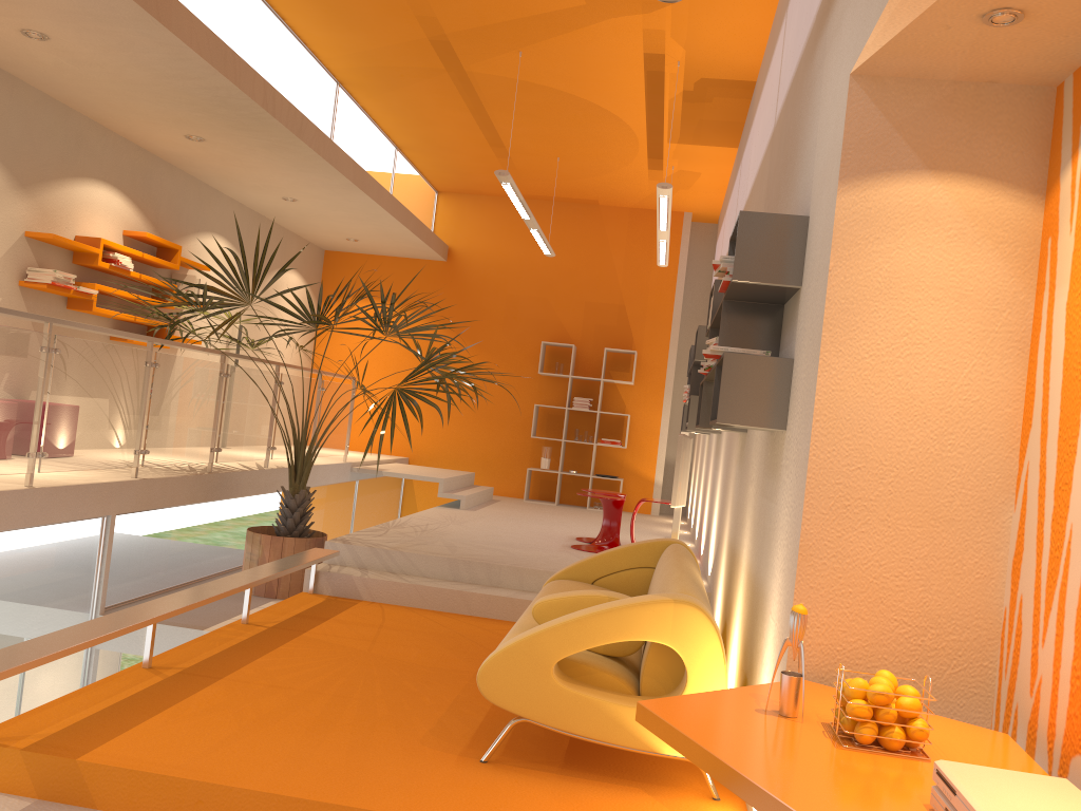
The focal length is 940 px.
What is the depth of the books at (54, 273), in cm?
683.2
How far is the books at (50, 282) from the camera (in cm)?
681.5
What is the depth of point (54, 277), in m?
6.809
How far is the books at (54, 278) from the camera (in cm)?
681.2
